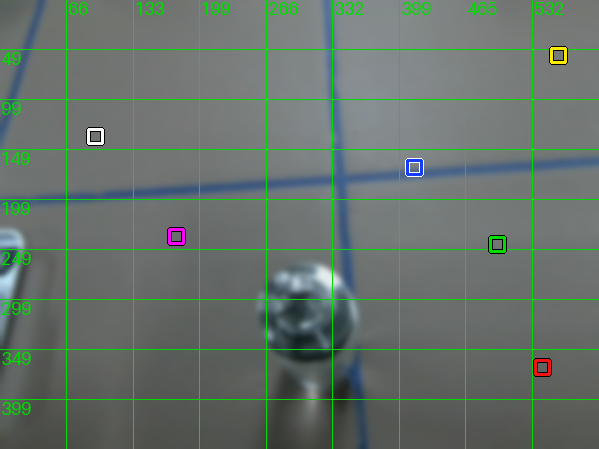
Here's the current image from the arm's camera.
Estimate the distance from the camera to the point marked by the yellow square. Its depth is about 0.501 m.
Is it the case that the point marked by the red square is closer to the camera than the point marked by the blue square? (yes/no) yes
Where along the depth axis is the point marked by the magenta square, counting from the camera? The camera is 0.441 m from the point marked by the magenta square.
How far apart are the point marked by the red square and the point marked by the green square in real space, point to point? Somewhere around 0.113 m.
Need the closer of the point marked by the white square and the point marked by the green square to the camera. Looks like the point marked by the green square.
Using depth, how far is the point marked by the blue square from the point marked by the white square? About 0.362 m, straight-line.
